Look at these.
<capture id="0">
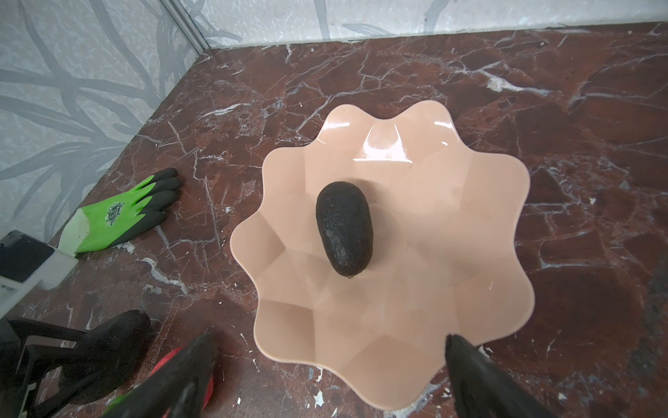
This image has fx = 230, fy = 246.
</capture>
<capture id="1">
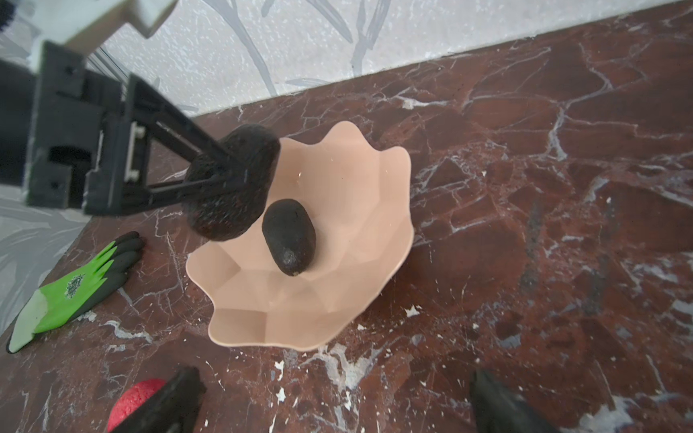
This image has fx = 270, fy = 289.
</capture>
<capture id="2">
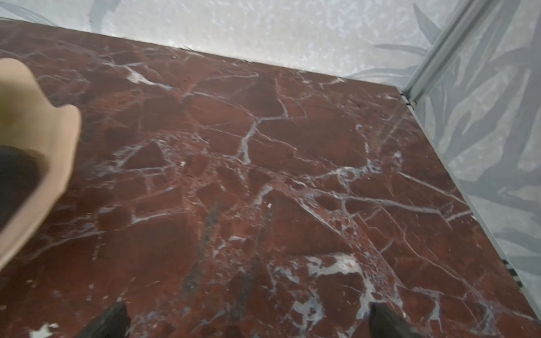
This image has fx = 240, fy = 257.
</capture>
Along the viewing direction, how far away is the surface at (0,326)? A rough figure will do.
Approx. 14cm.
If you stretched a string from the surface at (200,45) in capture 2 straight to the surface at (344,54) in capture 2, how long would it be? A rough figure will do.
Approx. 27cm.
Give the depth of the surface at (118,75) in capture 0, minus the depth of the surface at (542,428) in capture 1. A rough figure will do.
47cm.
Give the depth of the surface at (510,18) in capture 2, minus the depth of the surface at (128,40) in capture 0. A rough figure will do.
-15cm.
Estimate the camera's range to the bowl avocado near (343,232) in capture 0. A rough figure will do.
Approx. 22cm.
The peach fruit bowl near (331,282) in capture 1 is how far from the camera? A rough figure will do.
Approx. 28cm.
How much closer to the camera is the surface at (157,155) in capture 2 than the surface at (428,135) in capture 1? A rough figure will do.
12cm.
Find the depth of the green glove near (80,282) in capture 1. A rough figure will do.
Approx. 42cm.
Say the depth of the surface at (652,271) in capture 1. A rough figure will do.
Approx. 22cm.
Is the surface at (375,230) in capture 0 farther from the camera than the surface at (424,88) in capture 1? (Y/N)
N.
